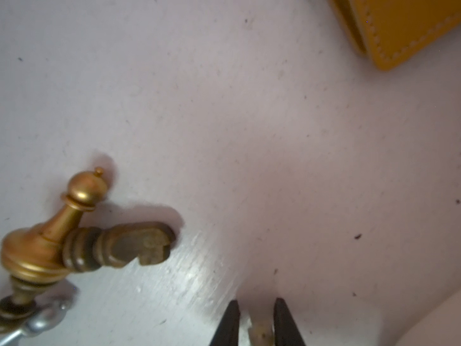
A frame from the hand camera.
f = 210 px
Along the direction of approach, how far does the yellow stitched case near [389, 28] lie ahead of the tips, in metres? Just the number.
0.022
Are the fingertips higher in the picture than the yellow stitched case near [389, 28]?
no
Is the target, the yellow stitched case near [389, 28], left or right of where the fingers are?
right
